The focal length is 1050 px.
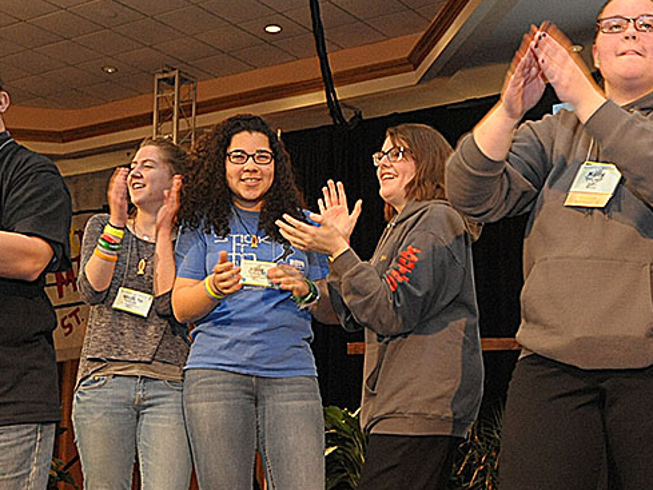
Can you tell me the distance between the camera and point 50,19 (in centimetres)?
766

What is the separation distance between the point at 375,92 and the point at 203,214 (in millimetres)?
5652

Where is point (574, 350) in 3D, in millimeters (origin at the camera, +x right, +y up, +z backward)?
(368, -157, -1532)

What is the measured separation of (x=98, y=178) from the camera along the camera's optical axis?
995cm

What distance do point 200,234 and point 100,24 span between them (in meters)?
5.52

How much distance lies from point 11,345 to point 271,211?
2.79 feet

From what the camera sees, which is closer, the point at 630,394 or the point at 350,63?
the point at 630,394

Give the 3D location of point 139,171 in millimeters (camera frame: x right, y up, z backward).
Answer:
(-511, 202, -2926)

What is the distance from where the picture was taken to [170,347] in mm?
2748

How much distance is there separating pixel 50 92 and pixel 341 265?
301 inches

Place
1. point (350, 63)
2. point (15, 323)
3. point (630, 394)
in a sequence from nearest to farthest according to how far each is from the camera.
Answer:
point (630, 394), point (15, 323), point (350, 63)

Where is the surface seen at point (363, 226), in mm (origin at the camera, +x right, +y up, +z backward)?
(311, 154, -8626)

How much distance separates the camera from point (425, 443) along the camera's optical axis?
2.21 metres

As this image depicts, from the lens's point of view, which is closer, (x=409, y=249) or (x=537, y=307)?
(x=537, y=307)

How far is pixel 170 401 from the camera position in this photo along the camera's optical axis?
2682 millimetres

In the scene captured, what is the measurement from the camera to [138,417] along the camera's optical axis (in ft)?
8.87

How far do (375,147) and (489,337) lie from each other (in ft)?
6.12

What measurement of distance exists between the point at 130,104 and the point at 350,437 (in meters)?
4.24

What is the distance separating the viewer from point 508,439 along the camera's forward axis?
1.58 metres

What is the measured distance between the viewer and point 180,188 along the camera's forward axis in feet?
8.95

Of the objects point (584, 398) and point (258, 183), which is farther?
point (258, 183)

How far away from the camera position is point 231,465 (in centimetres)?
239

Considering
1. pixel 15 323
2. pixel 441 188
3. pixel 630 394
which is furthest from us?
pixel 441 188
